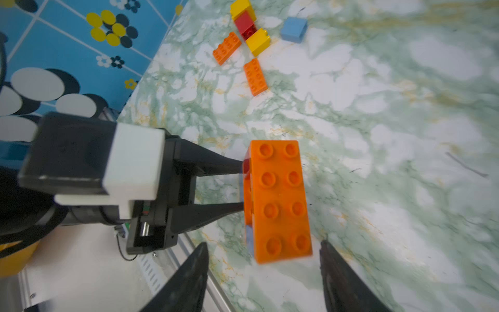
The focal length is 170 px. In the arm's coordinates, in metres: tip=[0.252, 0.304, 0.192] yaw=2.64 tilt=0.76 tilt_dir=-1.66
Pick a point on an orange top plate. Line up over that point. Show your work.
Orange top plate: at (279, 200)
Going straight down, the gripper lands at: (268, 253)
Error right in the image ~ 0.008 m
Error up in the image ~ 0.026 m
Image right, in the arm's axes = (cos(yaw), sin(yaw)) = (cos(2.64), sin(2.64)) = (-0.877, 0.481)
Image up, in the arm's axes = (-sin(yaw), cos(yaw)) = (-0.481, -0.877)
Move = error right * image right + error up * image up = 0.008 * (-0.877, 0.481) + 0.026 * (-0.481, -0.877) = (-0.020, -0.019) m
Goal = tip + move = (0.252, 0.304) + (-0.020, -0.019) = (0.232, 0.285) m
Length of the move = sqrt((-0.020)**2 + (-0.019)**2) = 0.028 m
Already lined up (within 0.02 m)? 0.028 >= 0.02, so no
